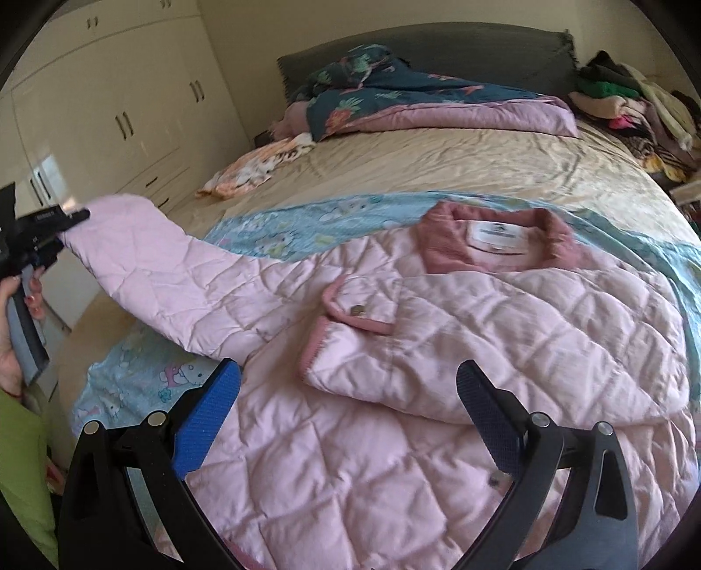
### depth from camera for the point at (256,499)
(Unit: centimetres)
16.3 centimeters

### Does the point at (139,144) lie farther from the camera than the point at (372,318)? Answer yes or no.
yes

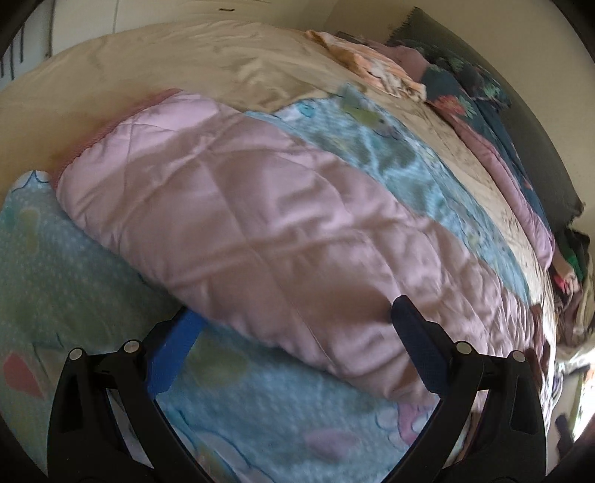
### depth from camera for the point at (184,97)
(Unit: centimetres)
14.1 centimeters

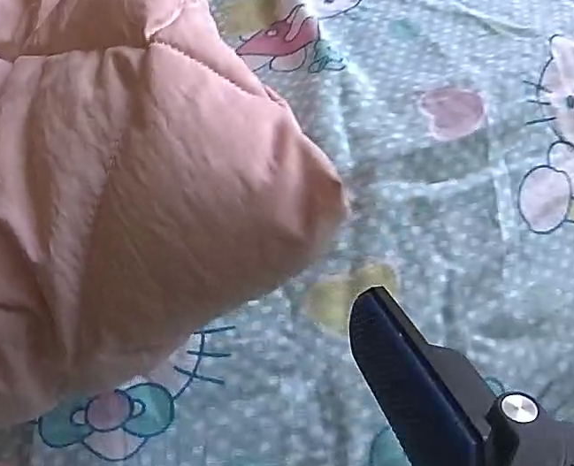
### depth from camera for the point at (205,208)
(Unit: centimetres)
10.7 centimeters

